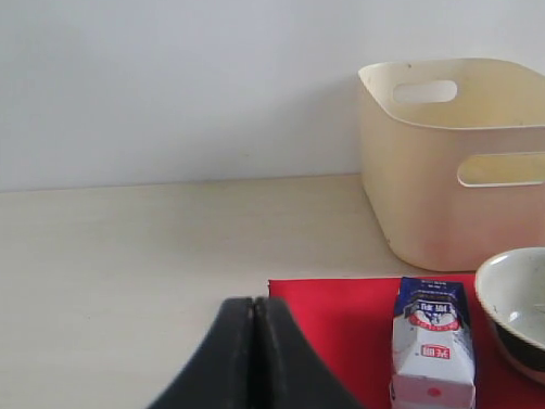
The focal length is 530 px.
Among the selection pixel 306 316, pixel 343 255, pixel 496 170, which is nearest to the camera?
pixel 306 316

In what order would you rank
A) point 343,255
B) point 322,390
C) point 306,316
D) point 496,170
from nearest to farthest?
point 322,390 → point 306,316 → point 343,255 → point 496,170

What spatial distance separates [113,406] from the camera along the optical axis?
0.38m

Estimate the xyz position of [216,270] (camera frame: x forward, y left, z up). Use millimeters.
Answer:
(525, 55, -65)

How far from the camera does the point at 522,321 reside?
435mm

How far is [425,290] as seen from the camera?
39.6 cm

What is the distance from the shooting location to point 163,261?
1.777ft

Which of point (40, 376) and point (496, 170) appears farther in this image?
point (496, 170)

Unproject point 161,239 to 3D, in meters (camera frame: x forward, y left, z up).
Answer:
(0.585, 0.123, -0.038)

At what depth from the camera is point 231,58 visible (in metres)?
0.64

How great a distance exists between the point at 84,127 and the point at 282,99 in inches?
10.05

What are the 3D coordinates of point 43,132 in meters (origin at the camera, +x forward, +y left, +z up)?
(0.673, 0.291, 0.091)

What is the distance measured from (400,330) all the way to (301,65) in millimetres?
387

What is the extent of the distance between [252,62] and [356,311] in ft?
1.11

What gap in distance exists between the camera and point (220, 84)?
657mm

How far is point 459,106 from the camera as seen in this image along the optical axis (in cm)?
69.5

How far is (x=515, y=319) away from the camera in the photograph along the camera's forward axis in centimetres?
43.5

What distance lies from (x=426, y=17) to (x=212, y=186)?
333 millimetres

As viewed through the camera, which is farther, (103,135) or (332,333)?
(103,135)

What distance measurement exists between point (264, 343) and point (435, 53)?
632mm

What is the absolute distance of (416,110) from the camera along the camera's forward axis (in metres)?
0.70

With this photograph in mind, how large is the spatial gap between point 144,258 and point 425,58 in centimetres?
41.0

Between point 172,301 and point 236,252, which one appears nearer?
point 172,301
